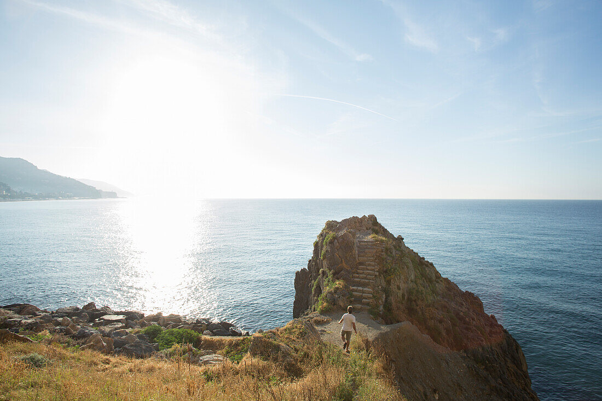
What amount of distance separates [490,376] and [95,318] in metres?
36.1

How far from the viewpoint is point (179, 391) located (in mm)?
7816

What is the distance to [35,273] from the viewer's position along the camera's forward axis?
47.8 metres

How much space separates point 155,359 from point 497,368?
22.6 metres

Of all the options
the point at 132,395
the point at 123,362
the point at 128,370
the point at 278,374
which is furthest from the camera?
the point at 123,362

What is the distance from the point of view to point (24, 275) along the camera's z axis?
46.5 metres

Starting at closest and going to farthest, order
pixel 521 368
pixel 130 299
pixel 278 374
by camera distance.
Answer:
pixel 278 374 → pixel 521 368 → pixel 130 299

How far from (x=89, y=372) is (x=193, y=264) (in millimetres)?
50706

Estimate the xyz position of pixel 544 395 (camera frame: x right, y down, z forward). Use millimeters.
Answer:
(18842, 15099, 21094)

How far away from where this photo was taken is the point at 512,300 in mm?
36531

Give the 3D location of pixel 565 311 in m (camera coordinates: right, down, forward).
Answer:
(32.14, 13.50, 33.16)

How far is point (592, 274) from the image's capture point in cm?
4503

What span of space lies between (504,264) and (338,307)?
50155 mm

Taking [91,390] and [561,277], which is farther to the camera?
[561,277]

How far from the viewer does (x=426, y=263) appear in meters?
25.2

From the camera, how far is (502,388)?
17.6 m

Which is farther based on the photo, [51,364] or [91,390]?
[51,364]

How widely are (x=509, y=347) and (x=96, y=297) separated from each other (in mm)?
49407

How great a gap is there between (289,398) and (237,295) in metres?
36.4

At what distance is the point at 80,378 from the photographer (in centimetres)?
864

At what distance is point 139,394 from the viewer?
7.38m

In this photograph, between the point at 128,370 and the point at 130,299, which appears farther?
the point at 130,299

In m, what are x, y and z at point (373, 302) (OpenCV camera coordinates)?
(4.74, 6.69, 17.84)
